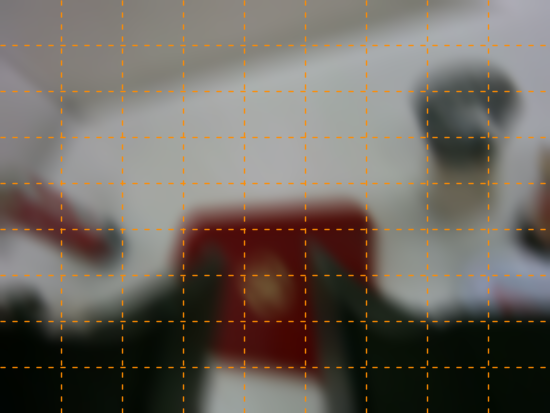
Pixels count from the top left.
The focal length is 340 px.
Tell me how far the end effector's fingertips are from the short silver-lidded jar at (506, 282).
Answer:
The gap between the jaw tips and the short silver-lidded jar at (506, 282) is about 15.1 cm.
